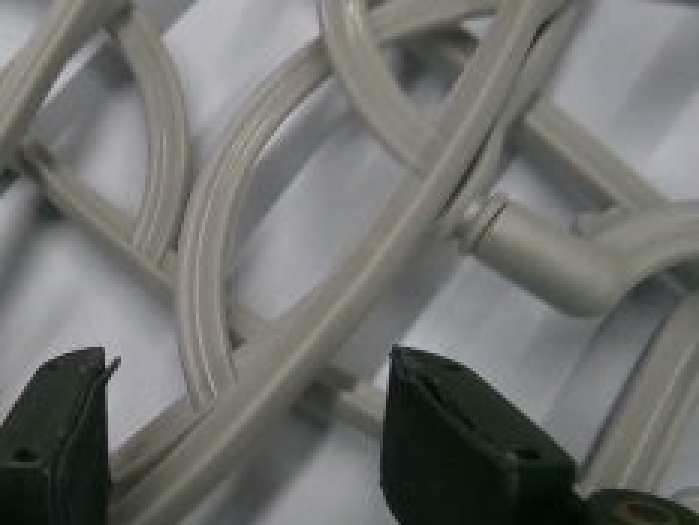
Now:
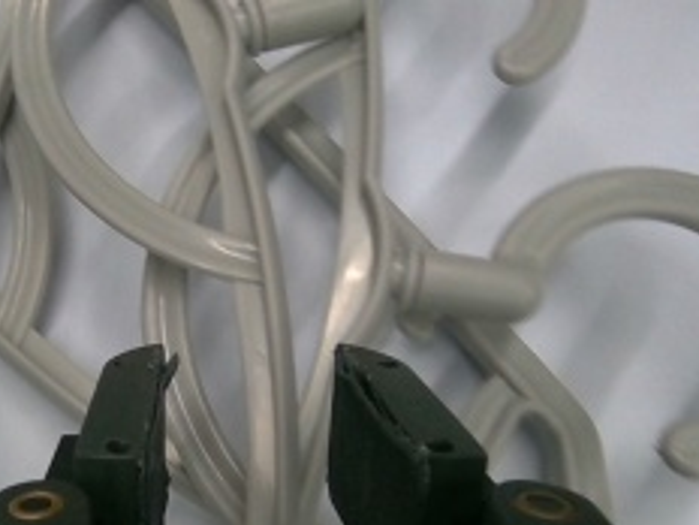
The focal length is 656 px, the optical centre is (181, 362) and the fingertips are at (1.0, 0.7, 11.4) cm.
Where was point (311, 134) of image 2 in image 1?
[472, 46]
